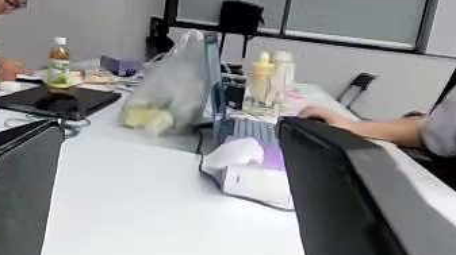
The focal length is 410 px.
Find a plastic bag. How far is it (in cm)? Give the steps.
Position in the image: (172, 93)
Opposite edges: (148, 131), (205, 47)
Span in pixels = √((205 − 148)² + (131 − 47)²) = 102 px
True span ≈ 21.6 cm
Distance = focal length × true span ÷ span in pixels = 410 × 21.6 ÷ 102 = 86.8 cm
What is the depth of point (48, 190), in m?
0.097
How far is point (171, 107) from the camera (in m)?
0.902
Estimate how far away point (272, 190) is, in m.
0.605
